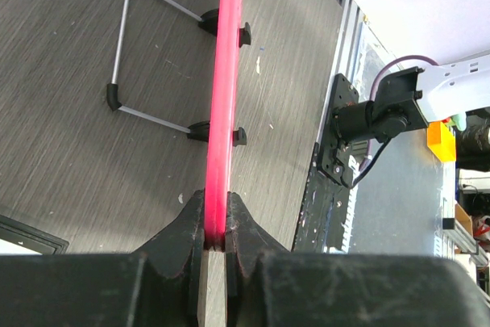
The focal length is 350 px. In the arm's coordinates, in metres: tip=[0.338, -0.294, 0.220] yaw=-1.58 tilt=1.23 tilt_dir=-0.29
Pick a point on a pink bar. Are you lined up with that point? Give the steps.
Pink bar: pixel (218, 165)
Going straight down, the gripper lands at: (74, 224)
Offset right in the picture ≈ -0.029 m, after correcting for the viewing angle (in raw pixels, the point is right of the landing spot)
Offset up in the picture ≈ 0.003 m
Picture right, in the arm's axes = (cos(yaw), sin(yaw)) = (cos(-1.58), sin(-1.58)) = (-0.009, -1.000)
Picture up, in the arm's axes = (-sin(yaw), cos(yaw)) = (1.000, -0.009)
Move = offset right * picture right + offset up * picture up = -0.029 * (-0.009, -1.000) + 0.003 * (1.000, -0.009) = (0.003, 0.029) m
Target = tip + move = (0.338, -0.294) + (0.003, 0.029) = (0.341, -0.265) m
Distance to move = sqrt(0.003^2 + 0.029^2) = 0.029 m
Lined up (within 0.02 m)? 0.029 >= 0.02, so no
